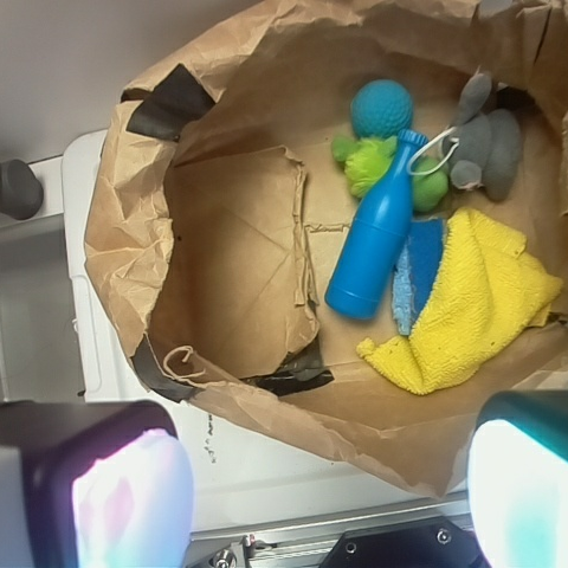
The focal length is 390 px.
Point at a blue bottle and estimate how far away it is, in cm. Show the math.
Pixel: (374, 243)
Edge pixels: (347, 315), (416, 133)
Span in the image = sqrt((416 - 347)^2 + (315 - 133)^2) = 195 px
Actual span: about 10.9 cm
Distance = focal length * actual span / span in the image = 390 * 10.9 / 195 = 21.8 cm
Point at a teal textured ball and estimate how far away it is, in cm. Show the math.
Pixel: (382, 105)
Edge pixels: (350, 108), (412, 108)
Span in the image = 412 - 350 = 62 px
Actual span: about 3.9 cm
Distance = focal length * actual span / span in the image = 390 * 3.9 / 62 = 24.5 cm
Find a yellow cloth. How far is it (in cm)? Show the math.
Pixel: (492, 290)
Edge pixels: (410, 390), (523, 234)
Span in the image = sqrt((523 - 410)^2 + (390 - 234)^2) = 193 px
Actual span: about 12.6 cm
Distance = focal length * actual span / span in the image = 390 * 12.6 / 193 = 25.5 cm
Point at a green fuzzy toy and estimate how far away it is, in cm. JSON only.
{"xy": [366, 159], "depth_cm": 23.6}
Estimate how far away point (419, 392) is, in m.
0.233
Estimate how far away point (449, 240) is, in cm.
22.0
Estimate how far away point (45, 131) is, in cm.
27.2
